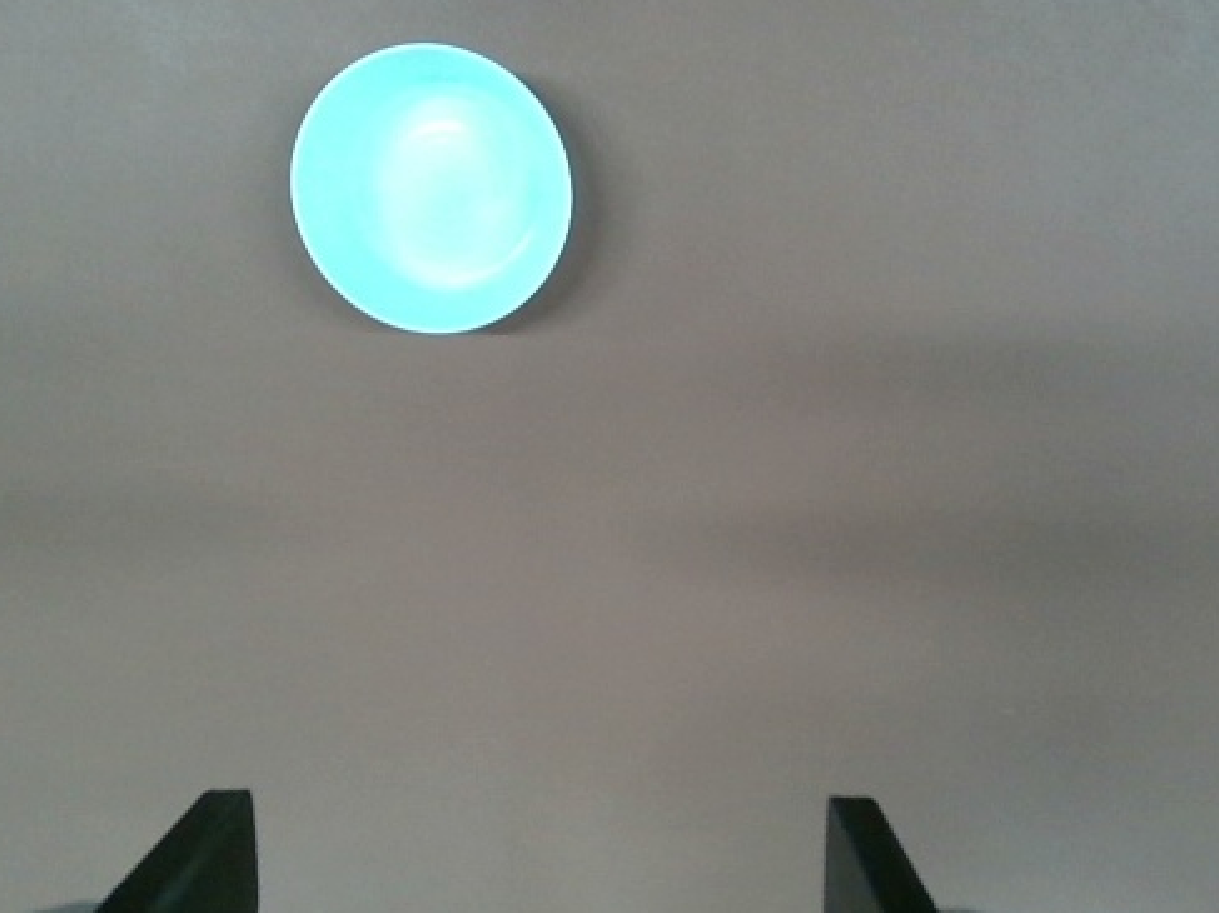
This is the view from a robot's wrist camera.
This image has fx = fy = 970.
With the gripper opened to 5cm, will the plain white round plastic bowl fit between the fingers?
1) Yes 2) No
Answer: 2)
